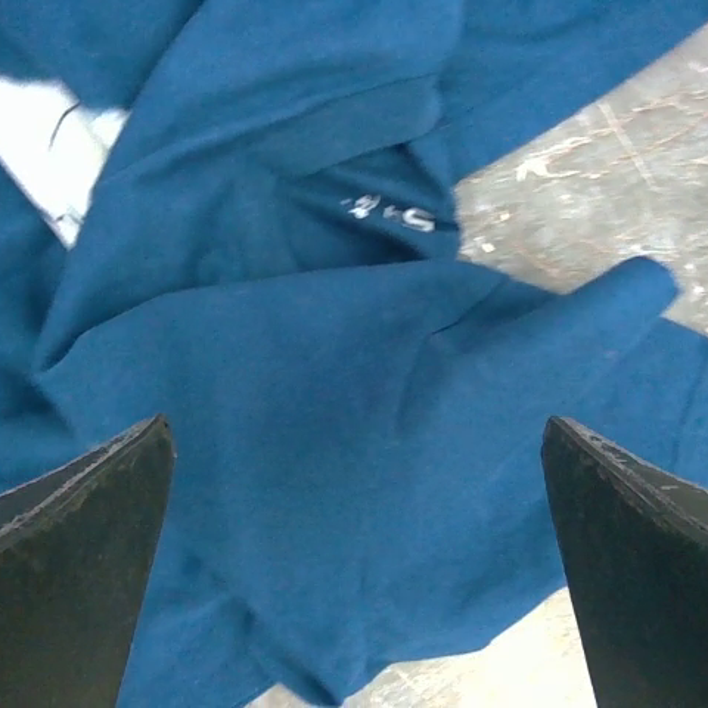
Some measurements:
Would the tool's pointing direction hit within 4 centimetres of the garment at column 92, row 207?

No

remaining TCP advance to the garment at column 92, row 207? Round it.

About 4 inches.

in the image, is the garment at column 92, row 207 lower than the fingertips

No.

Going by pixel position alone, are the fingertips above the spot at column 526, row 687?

Yes.

